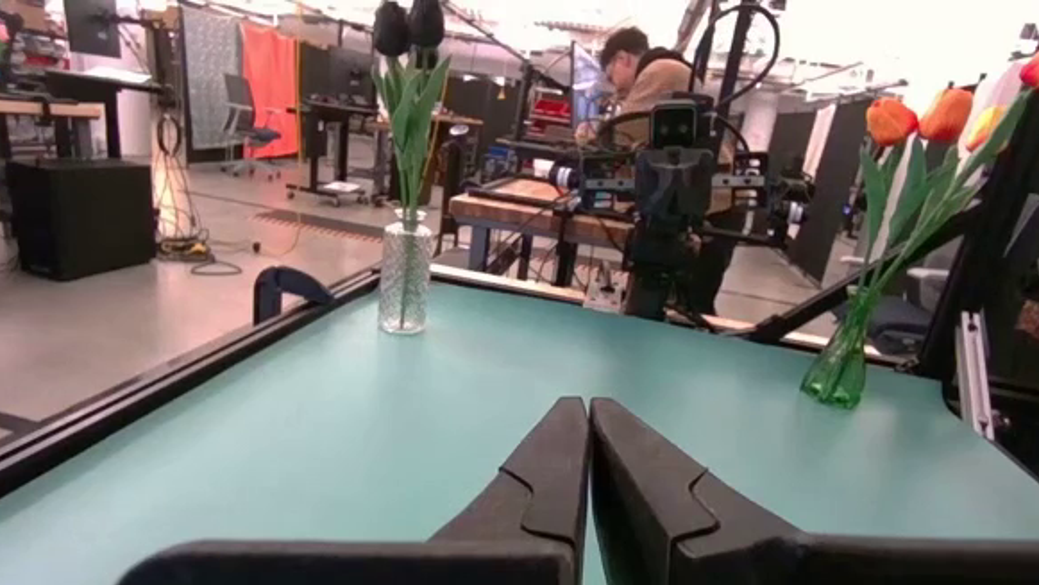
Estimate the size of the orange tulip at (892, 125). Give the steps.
True size ≈ 4.2 cm
Opposite edges: (880, 98), (900, 140)
Size in pixels = √((900 − 880)² + (140 − 98)²) = 47 px
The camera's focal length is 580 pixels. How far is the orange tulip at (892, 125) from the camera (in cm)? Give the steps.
Distance = focal length × true size / size in pixels = 580 × 4.2 / 47 = 51.8 cm
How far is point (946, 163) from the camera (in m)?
0.536
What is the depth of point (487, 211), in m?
1.797
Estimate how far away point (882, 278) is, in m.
0.610
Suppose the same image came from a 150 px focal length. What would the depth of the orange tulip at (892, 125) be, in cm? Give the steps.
Distance = focal length × true size / size in pixels = 150 × 4.2 / 47 = 13.4 cm
